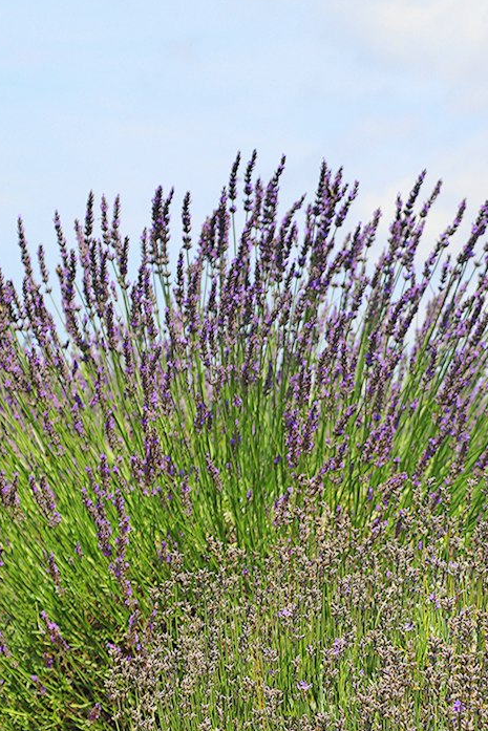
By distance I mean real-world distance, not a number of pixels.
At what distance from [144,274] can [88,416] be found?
0.60 meters

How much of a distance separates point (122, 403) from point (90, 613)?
818 mm

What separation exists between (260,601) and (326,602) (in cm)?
40

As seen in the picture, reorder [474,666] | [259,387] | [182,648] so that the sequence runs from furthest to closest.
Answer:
[259,387] → [182,648] → [474,666]

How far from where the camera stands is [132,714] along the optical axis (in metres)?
4.41

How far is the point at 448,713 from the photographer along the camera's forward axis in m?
3.02

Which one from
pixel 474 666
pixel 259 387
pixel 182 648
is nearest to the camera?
pixel 474 666

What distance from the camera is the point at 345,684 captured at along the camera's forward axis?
3.64 meters

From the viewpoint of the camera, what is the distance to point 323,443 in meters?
5.19

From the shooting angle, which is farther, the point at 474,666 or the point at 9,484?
the point at 9,484

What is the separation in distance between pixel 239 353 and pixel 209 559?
796 mm

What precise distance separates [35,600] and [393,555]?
1428mm

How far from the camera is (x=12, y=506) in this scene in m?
4.92

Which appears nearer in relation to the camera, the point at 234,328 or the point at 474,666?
the point at 474,666

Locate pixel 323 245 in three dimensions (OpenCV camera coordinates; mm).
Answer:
(309, -464, 5368)

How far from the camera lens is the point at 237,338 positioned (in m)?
5.21

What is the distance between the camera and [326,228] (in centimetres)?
535

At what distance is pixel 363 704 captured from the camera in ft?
10.9

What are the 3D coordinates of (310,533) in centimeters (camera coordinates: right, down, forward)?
(22, 56, 458)

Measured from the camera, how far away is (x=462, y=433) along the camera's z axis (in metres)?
5.49

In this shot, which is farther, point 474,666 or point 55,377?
point 55,377

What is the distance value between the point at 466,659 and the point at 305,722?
1.94 ft

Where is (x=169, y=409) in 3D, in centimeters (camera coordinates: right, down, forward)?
(-28, 17, 515)
